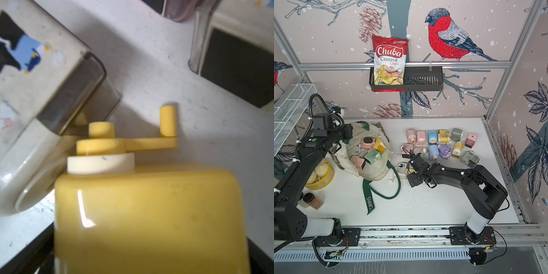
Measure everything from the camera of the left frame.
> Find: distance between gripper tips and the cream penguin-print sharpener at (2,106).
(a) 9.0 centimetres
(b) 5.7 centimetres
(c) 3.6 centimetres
a
